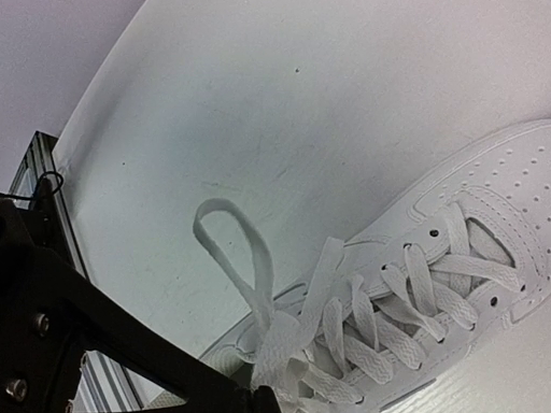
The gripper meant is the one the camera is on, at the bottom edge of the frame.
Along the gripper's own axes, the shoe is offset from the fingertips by 9.4 centimeters to the right, 2.4 centimeters up and 5.0 centimeters forward.
